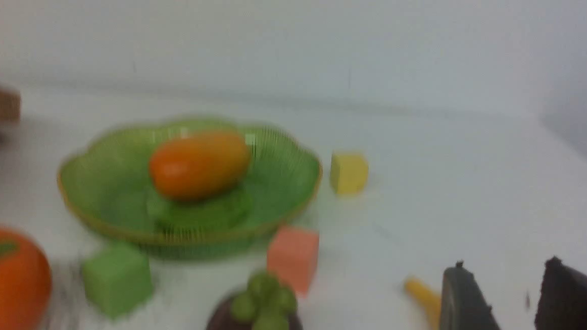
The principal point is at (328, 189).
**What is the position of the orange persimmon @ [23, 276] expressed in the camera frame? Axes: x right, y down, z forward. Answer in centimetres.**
(-19.6, 5.6, 29.6)

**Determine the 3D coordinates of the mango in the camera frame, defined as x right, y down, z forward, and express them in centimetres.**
(-12.7, -2.5, 44.9)

